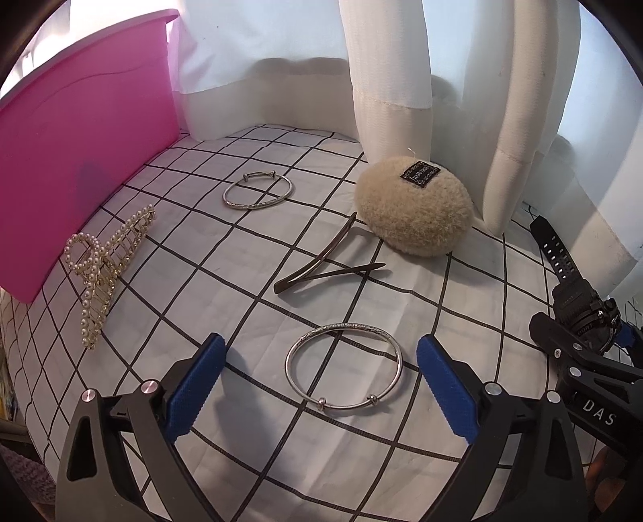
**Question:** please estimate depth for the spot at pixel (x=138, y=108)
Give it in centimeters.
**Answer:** 17.1

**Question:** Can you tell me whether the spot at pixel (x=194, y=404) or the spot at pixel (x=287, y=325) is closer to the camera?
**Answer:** spot at pixel (x=194, y=404)

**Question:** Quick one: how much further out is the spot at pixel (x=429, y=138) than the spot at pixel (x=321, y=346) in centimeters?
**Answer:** 2.8

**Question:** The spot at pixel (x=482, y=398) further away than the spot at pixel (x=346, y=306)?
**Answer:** nope

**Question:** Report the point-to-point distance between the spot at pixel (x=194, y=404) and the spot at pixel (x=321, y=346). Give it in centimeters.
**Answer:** 6.5

